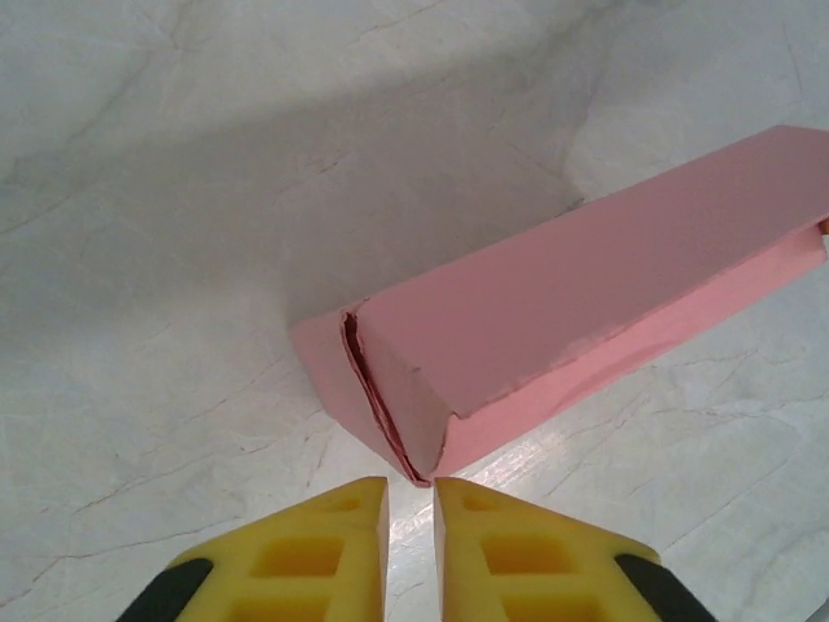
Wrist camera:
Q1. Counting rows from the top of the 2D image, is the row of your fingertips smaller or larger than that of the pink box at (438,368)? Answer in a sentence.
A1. The row number is larger for the fingertips.

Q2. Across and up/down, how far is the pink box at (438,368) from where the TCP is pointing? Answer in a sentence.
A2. Adjust 5 mm to the right and 24 mm up.

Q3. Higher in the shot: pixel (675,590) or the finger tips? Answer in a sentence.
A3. The finger tips are higher in the shot.

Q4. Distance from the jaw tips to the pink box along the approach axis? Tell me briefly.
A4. About 9 mm along the axis.

